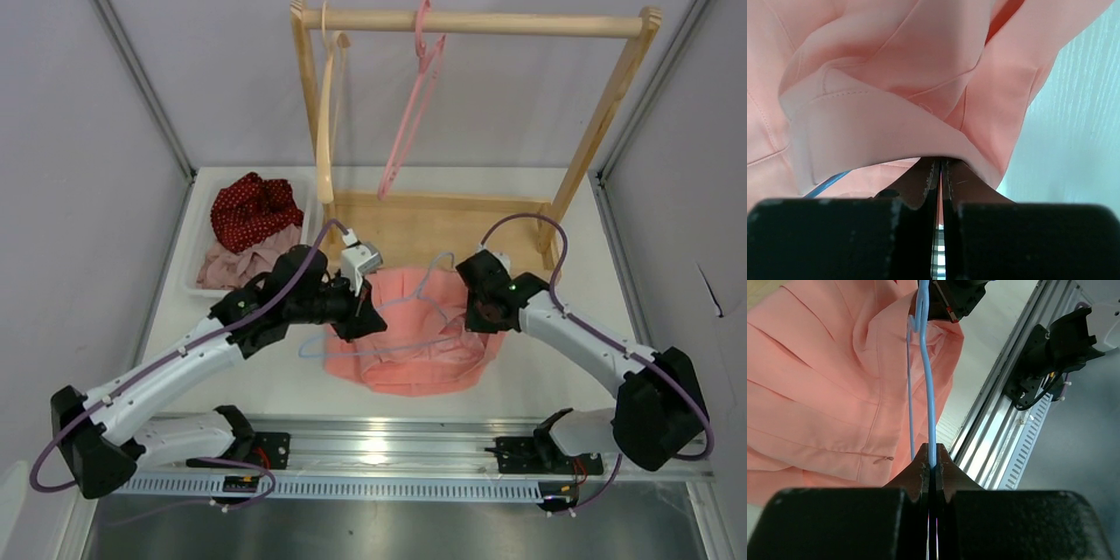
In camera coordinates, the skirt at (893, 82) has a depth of 6 in.
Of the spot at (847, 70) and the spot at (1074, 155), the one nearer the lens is the spot at (847, 70).
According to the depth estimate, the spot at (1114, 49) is 6 in from the camera.
